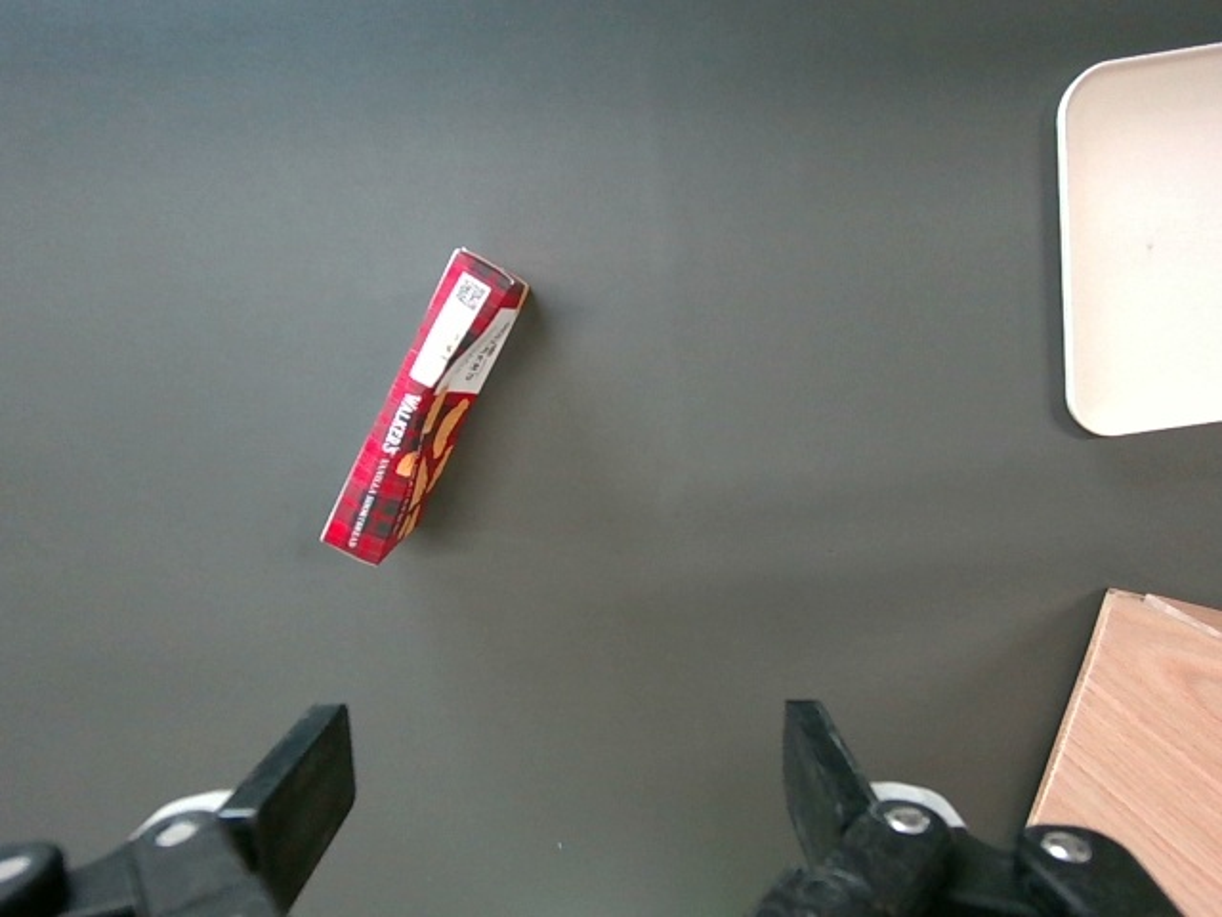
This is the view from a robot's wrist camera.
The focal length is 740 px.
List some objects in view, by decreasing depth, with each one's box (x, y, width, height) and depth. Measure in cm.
white plastic tray: [1058, 44, 164, 392], 53.2 cm
red shortbread box: [321, 248, 208, 316], 45.2 cm

